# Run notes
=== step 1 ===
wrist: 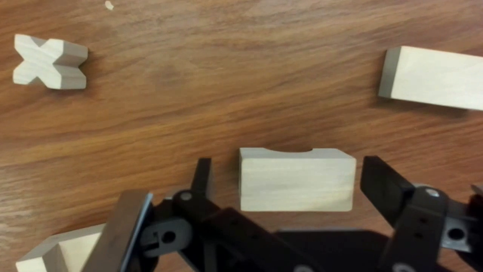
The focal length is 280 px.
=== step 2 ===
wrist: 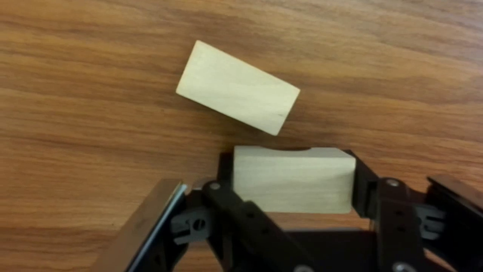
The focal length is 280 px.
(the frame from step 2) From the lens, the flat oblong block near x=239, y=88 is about 0.150 m away.
